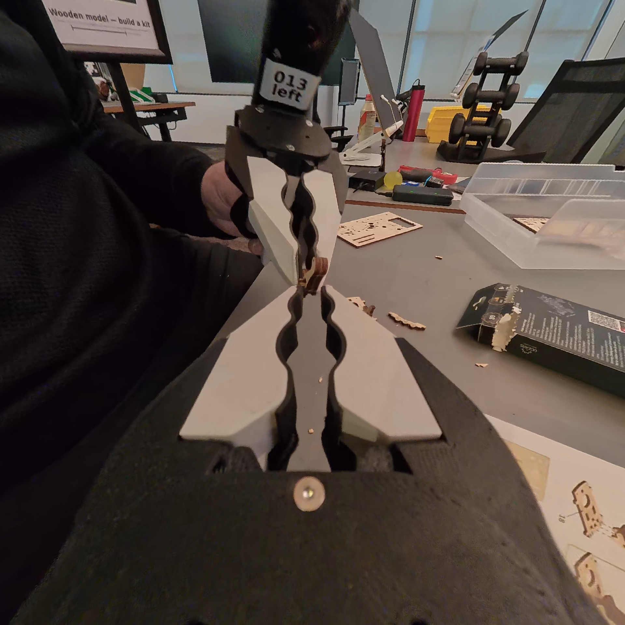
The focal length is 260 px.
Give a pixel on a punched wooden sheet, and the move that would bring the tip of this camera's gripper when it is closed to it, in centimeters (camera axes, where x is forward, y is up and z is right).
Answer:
[378, 228], offset (33.2, 14.1, 12.1)

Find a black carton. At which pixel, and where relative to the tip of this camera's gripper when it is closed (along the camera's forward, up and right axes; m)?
(548, 335), offset (0.086, -0.035, 0.214)

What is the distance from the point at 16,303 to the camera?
0.460ft

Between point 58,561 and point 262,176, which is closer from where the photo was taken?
point 58,561

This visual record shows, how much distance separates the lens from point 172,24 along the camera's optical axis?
3.71 metres

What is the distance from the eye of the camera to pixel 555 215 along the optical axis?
32.4 cm

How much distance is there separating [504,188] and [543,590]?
62.6 cm

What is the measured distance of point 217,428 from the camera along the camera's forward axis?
65 millimetres

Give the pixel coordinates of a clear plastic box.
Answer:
[548, 216]

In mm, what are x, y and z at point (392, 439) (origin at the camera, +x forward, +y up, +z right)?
(63, -30, 19)

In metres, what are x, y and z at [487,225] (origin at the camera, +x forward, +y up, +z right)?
(0.441, 0.146, 0.294)

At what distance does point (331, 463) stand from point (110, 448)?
0.16m

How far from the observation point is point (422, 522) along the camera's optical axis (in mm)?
46

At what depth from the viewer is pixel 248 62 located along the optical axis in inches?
117.10

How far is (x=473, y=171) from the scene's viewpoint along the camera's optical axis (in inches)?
33.59

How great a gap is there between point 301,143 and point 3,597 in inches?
12.82

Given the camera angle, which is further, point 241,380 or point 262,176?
point 262,176

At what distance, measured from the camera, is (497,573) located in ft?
0.13

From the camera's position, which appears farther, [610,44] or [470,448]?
[610,44]

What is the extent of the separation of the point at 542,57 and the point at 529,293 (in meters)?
5.49
